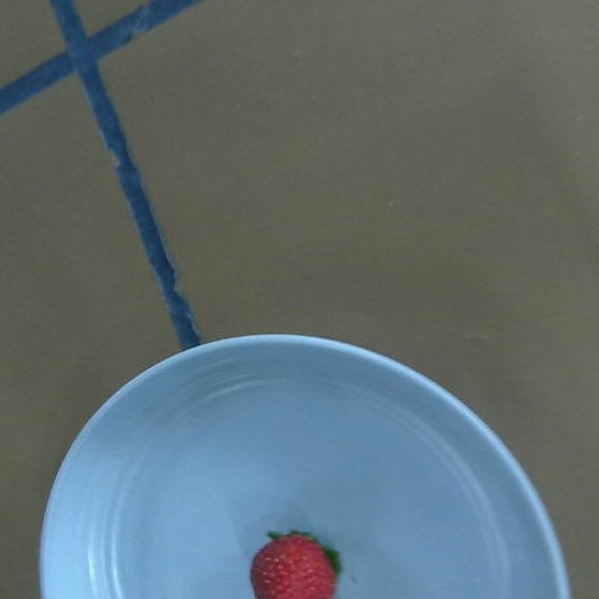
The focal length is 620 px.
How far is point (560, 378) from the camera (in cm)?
21.7
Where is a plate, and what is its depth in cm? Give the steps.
Pixel: (247, 436)
Edges: (54, 487), (532, 487)
Size in the image = 532 - 54 = 478 px
True size: about 17.7 cm
Depth = focal length * true size / size in the image = 620 * 17.7 / 478 = 23.0 cm
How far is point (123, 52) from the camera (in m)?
0.244
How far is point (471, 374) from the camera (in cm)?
22.4
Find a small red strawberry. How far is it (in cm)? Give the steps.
Pixel: (294, 570)
Edges: (251, 577), (336, 577)
Size in the image = 336 - 251 = 85 px
True size: about 3.3 cm
Depth = focal length * true size / size in the image = 620 * 3.3 / 85 = 24.1 cm
